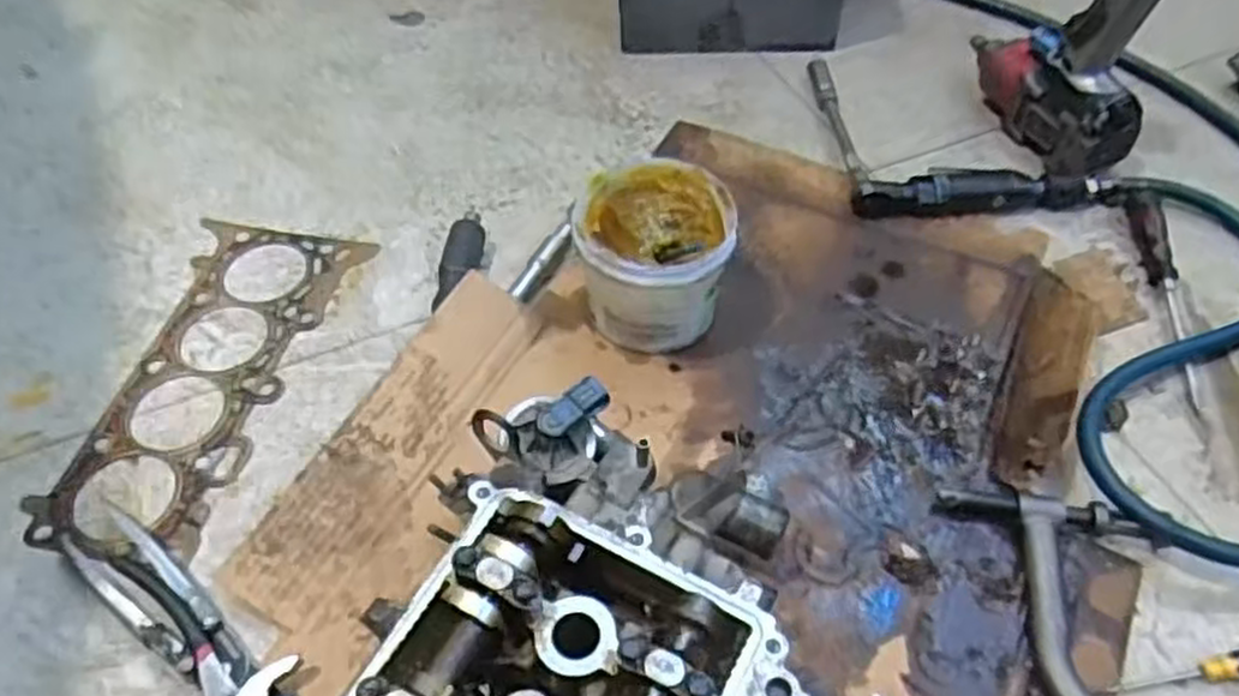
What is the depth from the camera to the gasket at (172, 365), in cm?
74.9
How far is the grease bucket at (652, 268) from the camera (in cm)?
74.0
